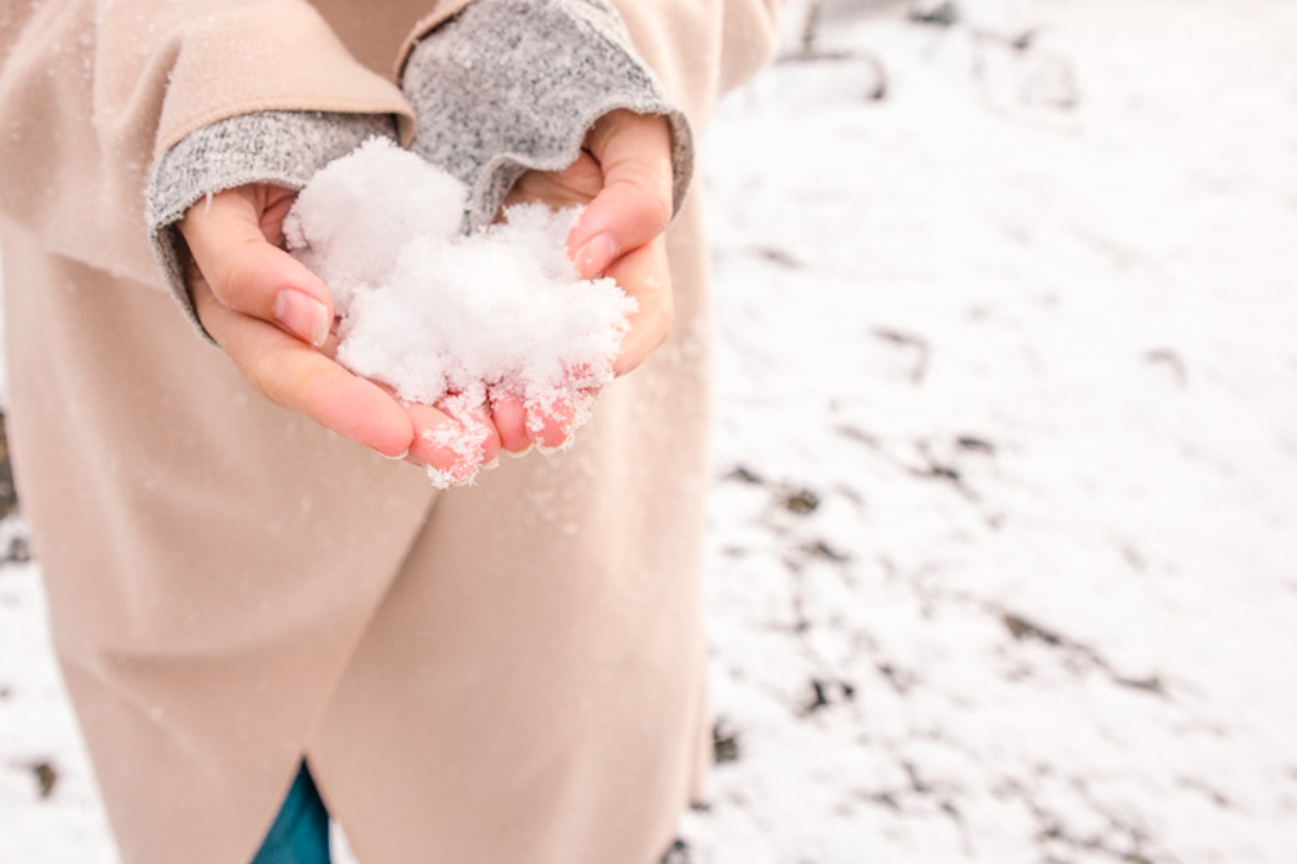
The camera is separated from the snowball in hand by 352 mm.
